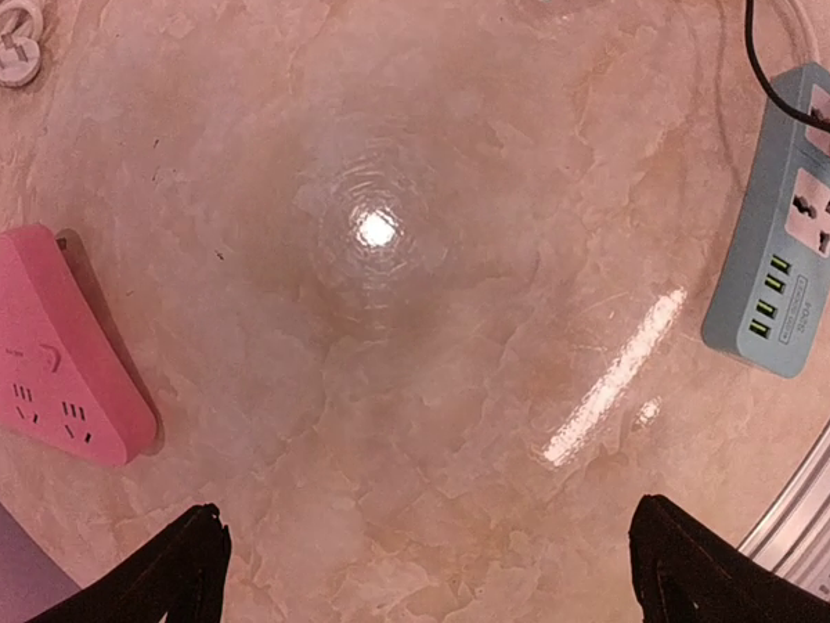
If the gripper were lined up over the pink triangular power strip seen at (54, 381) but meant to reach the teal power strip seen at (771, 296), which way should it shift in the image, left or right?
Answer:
right
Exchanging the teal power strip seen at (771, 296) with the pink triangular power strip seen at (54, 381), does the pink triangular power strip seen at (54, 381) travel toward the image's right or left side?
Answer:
right
